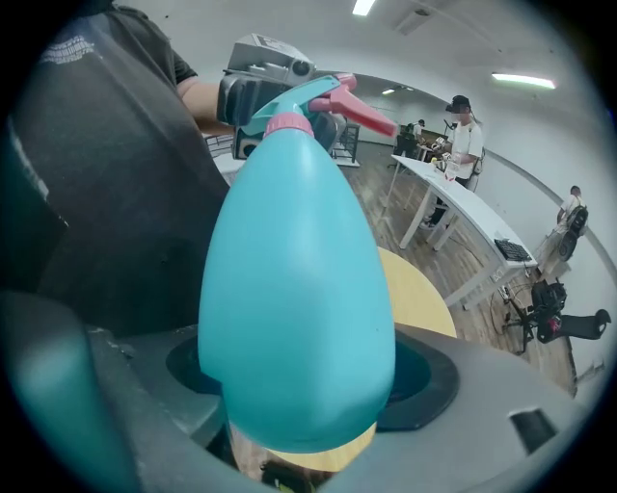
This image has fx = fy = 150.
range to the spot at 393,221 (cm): 201
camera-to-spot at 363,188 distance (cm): 281
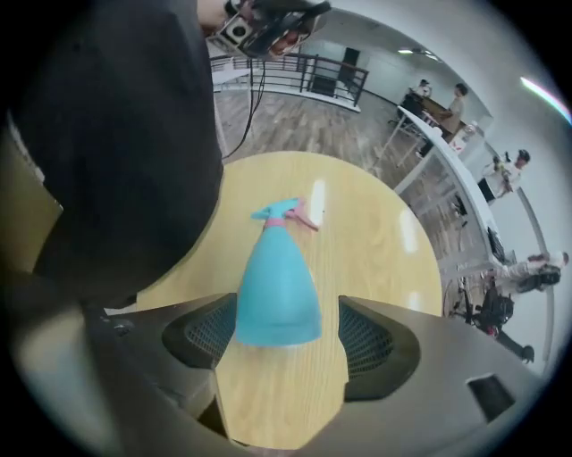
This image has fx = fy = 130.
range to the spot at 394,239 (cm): 27
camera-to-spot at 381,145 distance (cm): 201
